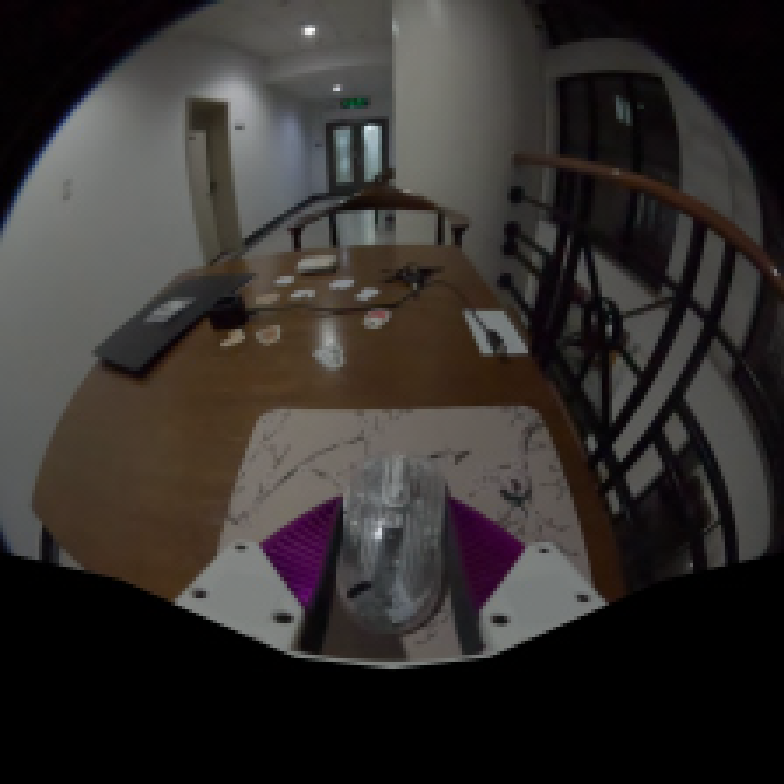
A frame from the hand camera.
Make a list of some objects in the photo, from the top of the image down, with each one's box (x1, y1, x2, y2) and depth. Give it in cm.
wooden chair: [287, 182, 469, 252]; 114.6 cm
black laptop: [94, 273, 252, 374]; 35.9 cm
black cable: [424, 280, 508, 357]; 34.0 cm
black round object: [210, 294, 248, 329]; 38.3 cm
small paper sticker: [364, 308, 392, 329]; 39.1 cm
white rectangular card: [466, 312, 528, 357]; 38.7 cm
small paper sticker: [256, 326, 280, 346]; 37.4 cm
small paper sticker: [220, 329, 245, 350]; 37.3 cm
small paper sticker: [312, 343, 343, 371]; 33.3 cm
marble-patterned mouse pad: [220, 406, 592, 658]; 22.9 cm

